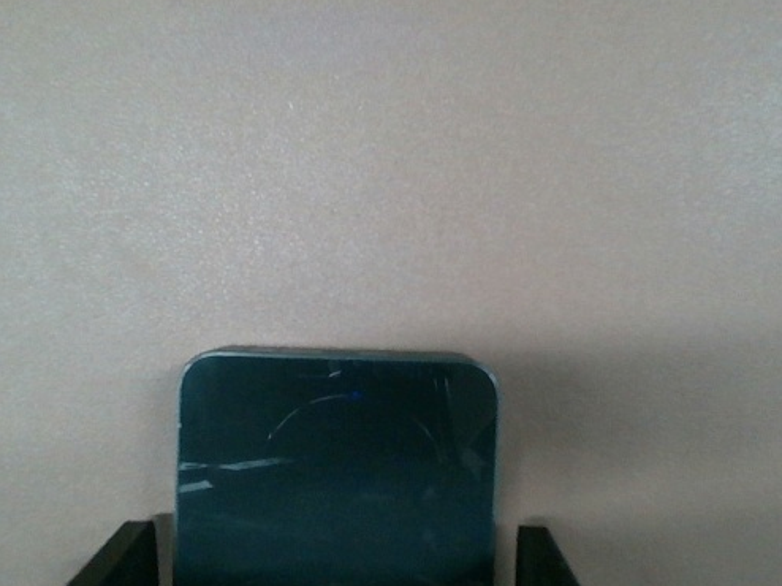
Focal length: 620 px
Right now, the phone located at 334,513 is 2.7 cm from the gripper tips.
